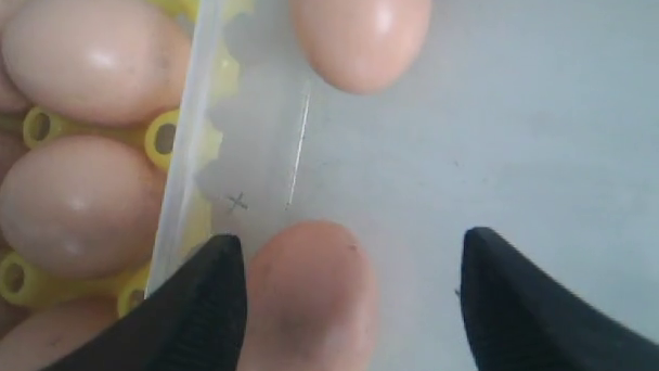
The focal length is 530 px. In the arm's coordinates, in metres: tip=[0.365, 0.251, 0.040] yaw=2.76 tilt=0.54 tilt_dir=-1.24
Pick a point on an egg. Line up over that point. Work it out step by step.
Egg: at (310, 305)
Going straight down, the gripper lands at: (410, 233)
Offset right in the picture ≈ -0.015 m
Offset up in the picture ≈ -0.013 m
Picture right, in the arm's axes = (cos(yaw), sin(yaw)) = (cos(2.76), sin(2.76)) = (-0.928, 0.372)
Picture up, in the arm's axes = (-sin(yaw), cos(yaw)) = (-0.372, -0.928)
Move = offset right * picture right + offset up * picture up = -0.015 * (-0.928, 0.372) + (-0.013) * (-0.372, -0.928) = (0.019, 0.006) m
Target = tip + move = (0.365, 0.251) + (0.019, 0.006) = (0.384, 0.257) m
Length of the move = sqrt(0.019^2 + 0.006^2) = 0.01992 m
Lined up before the move (within 0.02 m)? 0.01992 < 0.02, so yes
